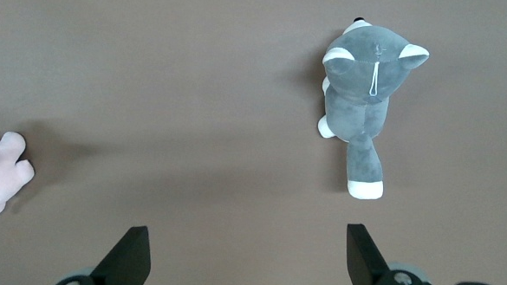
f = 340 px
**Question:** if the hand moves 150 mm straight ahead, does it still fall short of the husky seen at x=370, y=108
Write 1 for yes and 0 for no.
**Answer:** 1

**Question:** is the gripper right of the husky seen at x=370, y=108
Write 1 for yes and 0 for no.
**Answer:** 0

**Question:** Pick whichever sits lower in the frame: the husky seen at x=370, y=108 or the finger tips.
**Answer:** the finger tips

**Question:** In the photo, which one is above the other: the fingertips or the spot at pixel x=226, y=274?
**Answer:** the fingertips

